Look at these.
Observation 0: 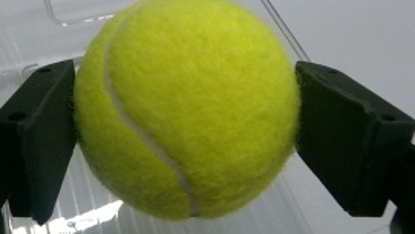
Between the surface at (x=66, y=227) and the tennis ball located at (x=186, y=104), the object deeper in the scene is the surface at (x=66, y=227).
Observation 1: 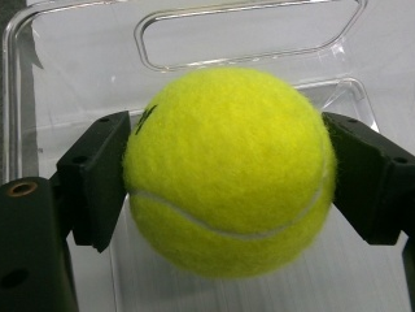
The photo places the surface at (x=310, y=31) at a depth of 17 cm.
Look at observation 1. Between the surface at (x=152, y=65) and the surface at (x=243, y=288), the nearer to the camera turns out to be the surface at (x=243, y=288).
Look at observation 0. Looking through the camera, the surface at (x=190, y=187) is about 9 cm away.
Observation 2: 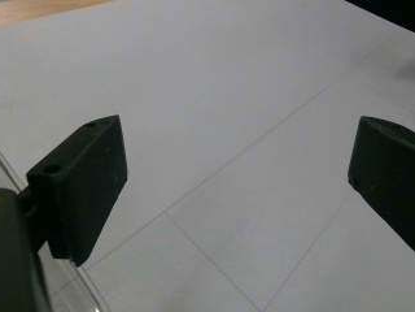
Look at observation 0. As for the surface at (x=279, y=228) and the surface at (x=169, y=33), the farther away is the surface at (x=279, y=228).
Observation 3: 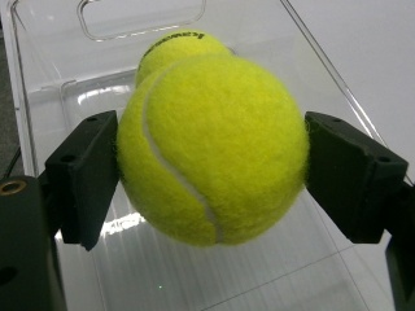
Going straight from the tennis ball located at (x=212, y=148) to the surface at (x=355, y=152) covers 4 cm.
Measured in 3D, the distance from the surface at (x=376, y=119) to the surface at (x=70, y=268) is 26 cm.
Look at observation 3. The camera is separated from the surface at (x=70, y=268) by 16 cm.
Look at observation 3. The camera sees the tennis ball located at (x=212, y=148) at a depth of 8 cm.
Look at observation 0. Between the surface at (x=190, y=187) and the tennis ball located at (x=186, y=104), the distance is 2 cm.
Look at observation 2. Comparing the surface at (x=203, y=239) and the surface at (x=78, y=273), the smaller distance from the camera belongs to the surface at (x=78, y=273).
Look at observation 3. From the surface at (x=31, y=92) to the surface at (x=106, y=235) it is 12 cm.
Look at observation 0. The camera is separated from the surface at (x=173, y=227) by 20 cm.
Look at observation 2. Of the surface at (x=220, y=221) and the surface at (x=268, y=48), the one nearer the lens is the surface at (x=220, y=221).
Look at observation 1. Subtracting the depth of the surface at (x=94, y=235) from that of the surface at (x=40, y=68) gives 7 cm.
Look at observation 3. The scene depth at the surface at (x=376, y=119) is 24 cm.
